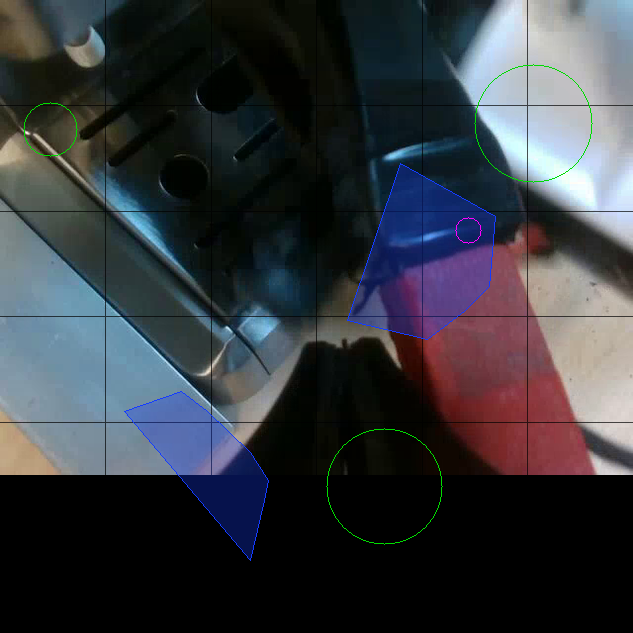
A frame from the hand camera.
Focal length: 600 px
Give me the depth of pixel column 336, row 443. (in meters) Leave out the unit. 0.090
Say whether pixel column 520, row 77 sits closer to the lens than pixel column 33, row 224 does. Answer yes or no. No.
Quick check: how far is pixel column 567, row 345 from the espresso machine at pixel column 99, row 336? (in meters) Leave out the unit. 0.216
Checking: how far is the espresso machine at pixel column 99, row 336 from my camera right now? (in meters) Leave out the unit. 0.220
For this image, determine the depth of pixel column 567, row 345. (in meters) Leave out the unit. 0.297
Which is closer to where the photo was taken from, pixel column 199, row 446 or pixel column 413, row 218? pixel column 413, row 218
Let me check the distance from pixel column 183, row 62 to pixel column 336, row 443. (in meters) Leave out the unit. 0.204
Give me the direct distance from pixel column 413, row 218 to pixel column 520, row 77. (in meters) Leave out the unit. 0.246
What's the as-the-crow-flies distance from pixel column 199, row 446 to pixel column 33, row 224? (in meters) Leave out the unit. 0.104
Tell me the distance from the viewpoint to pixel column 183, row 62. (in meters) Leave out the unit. 0.252
